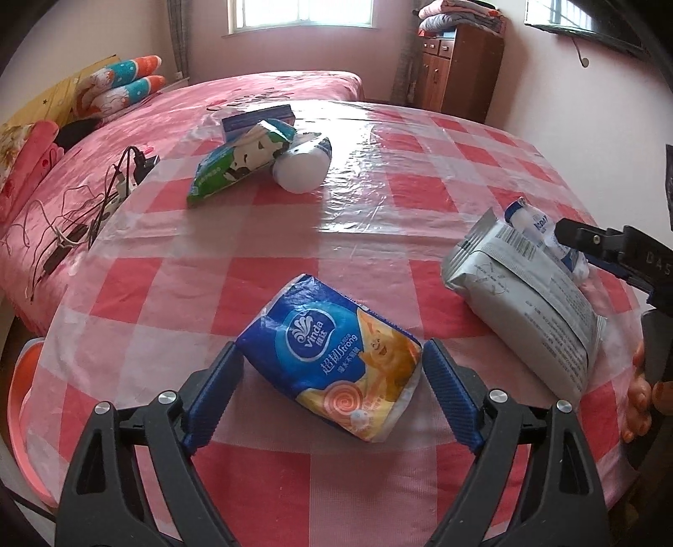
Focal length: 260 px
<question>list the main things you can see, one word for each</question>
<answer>gripper, tissues, tablecloth, packets, bed, cables, blankets, cabinet, hand</answer>
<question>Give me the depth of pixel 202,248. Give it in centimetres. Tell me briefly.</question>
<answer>16.4cm, roughly.</answer>
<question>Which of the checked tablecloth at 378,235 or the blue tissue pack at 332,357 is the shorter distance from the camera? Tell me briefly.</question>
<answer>The blue tissue pack is in front.</answer>
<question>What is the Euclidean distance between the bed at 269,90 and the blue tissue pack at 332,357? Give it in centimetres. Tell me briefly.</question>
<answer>Straight line: 107.9cm.</answer>
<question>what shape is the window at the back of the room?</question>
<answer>rectangular</answer>
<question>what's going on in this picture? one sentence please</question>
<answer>a gripper's two jaws are on either side of a blue vinda pack on a table with a red and white checked cover, with a few other packages around it and a pink bed behind.</answer>
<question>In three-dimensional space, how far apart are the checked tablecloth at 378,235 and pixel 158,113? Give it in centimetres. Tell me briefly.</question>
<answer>Roughly 123.0cm.</answer>
